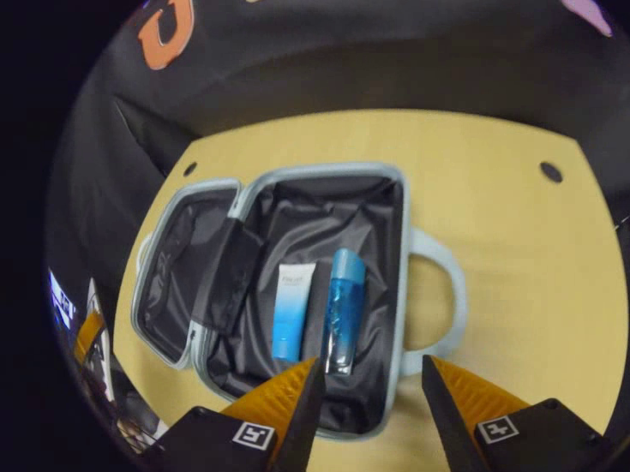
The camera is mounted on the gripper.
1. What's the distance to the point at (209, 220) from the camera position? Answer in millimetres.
423 mm
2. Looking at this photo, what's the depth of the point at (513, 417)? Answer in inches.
2.2 in
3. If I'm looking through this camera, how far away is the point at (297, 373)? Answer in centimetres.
12.6 cm
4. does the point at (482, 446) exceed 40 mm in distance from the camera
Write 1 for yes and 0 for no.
1
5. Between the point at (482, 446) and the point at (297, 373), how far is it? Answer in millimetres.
97 mm
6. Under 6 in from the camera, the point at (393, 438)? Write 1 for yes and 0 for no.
0
